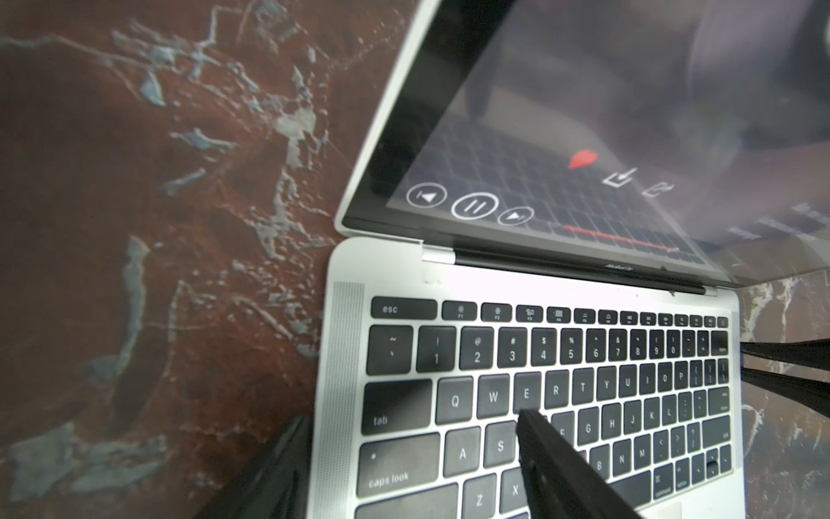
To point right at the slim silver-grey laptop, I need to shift 3.9 cm right and 1.1 cm up.
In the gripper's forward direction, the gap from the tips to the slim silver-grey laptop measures 3.9 cm.
